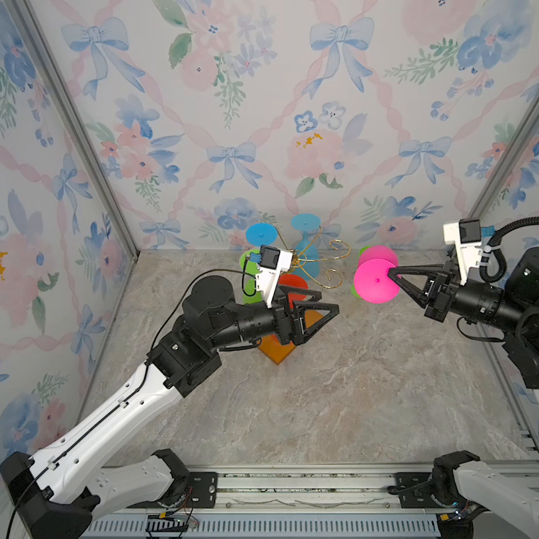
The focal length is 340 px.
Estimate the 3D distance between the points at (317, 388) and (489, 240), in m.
0.594
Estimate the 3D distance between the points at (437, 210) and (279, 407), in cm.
82.5
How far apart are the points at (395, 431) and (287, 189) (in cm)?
76.4
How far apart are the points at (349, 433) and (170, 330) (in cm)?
56.5
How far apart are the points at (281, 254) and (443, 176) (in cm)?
79.2
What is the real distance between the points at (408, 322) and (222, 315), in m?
0.784
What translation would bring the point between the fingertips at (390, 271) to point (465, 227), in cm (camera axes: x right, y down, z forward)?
7.7, -5.9, -8.3
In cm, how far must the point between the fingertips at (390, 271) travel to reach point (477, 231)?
13.7
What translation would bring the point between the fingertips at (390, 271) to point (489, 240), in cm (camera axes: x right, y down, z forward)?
10.7, -4.0, -8.8
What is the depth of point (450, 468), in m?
0.656
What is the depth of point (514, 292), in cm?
44.2
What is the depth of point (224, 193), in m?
1.079
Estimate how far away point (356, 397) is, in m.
0.897
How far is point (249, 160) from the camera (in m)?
0.994
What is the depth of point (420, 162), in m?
1.004
